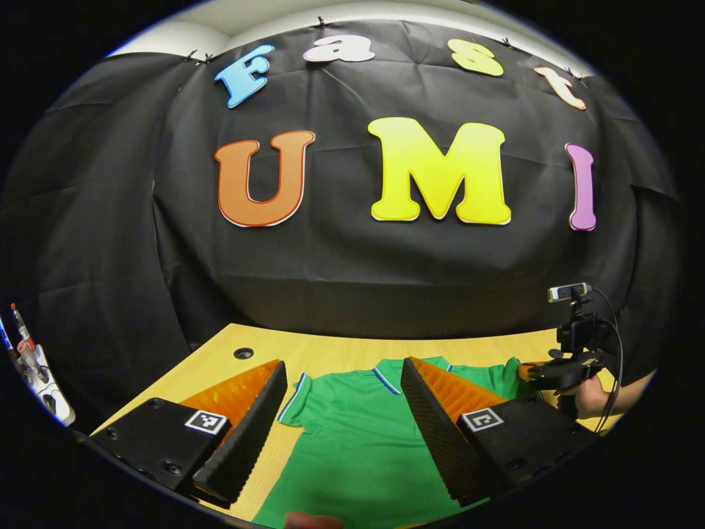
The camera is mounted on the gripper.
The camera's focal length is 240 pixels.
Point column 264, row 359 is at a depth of 482 mm.
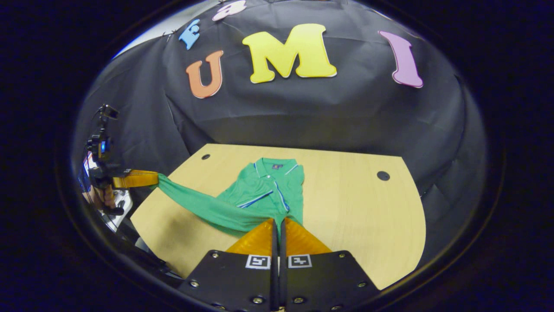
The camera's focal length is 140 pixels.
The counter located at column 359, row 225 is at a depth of 263 mm.
